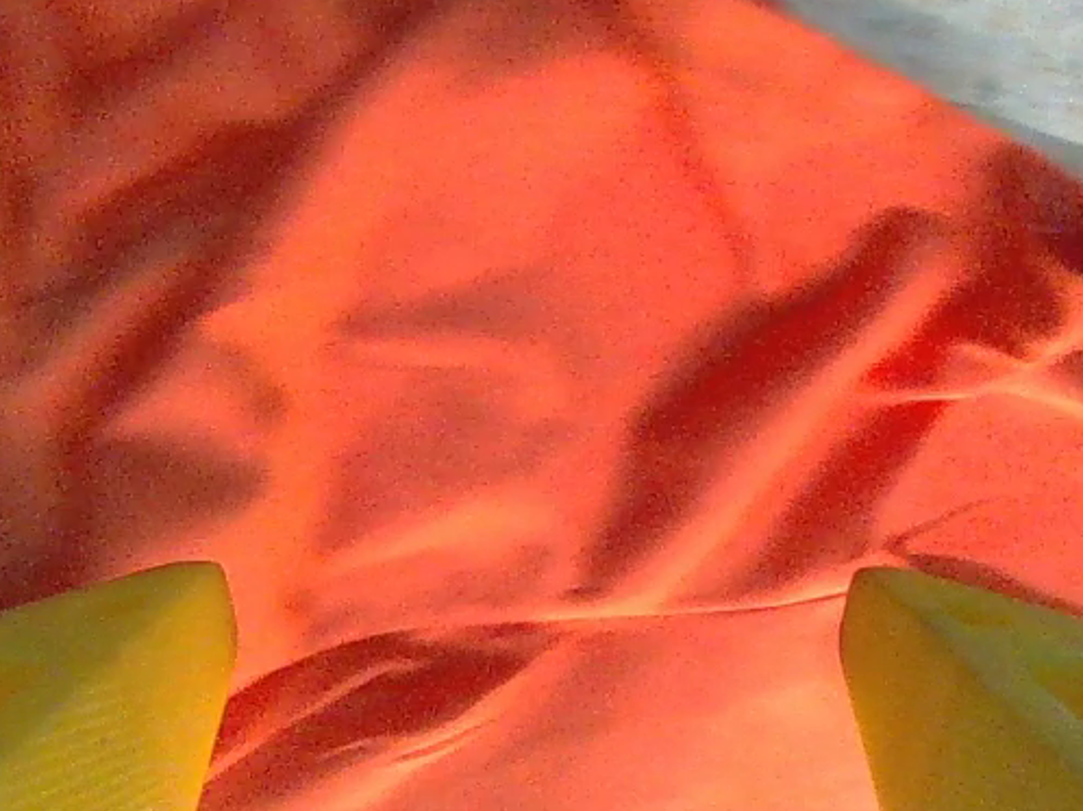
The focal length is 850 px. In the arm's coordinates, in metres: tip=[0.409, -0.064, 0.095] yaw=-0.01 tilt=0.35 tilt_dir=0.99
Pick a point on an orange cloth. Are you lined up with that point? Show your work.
Orange cloth: at (429, 264)
Spot straight below the gripper: (467, 415)
Error right in the image ≈ -0.006 m
Error up in the image ≈ 0.029 m
Image right, in the arm's axes = (cos(yaw), sin(yaw)) = (cos(-0.01), sin(-0.01)) = (1.000, -0.010)
Image up, in the arm's axes = (-sin(yaw), cos(yaw)) = (0.010, 1.000)
Move = error right × image right + error up × image up = -0.006 × (1.000, -0.010) + 0.029 × (0.010, 1.000) = (-0.006, 0.029) m
Target = tip + move = (0.409, -0.064) + (-0.006, 0.029) = (0.403, -0.035) m
Distance to move = √((-0.006)² + 0.029²) = 0.030 m
Lined up (within 0.02 m)? 0.030 ≥ 0.02, so no
